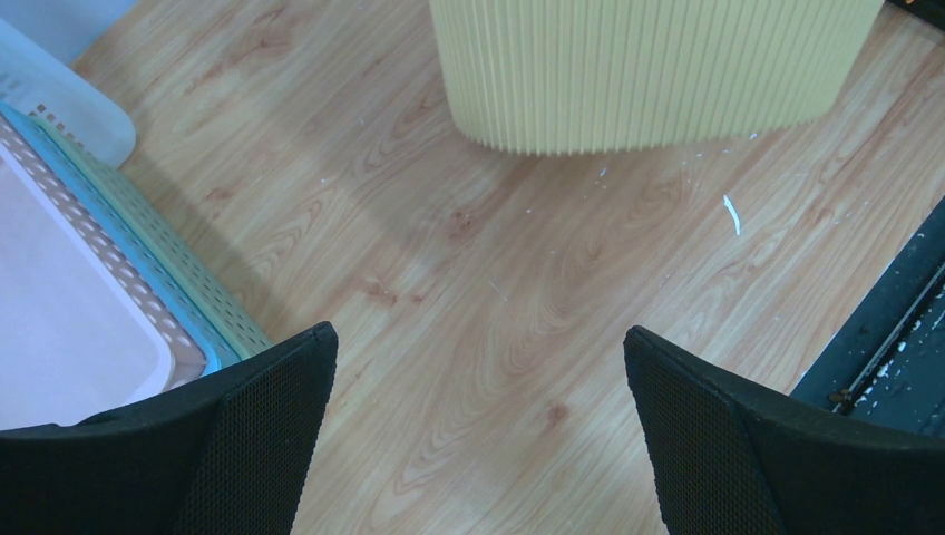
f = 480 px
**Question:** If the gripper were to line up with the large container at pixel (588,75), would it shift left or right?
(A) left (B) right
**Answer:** (B)

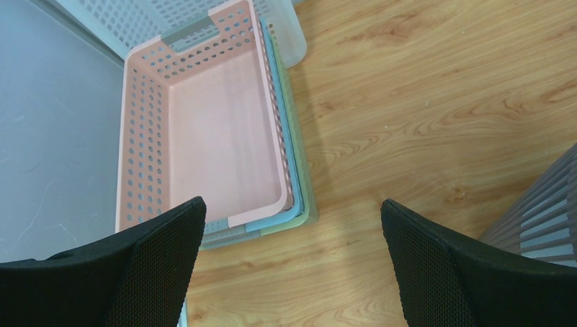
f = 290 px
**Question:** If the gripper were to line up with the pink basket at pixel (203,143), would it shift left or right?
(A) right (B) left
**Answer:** (B)

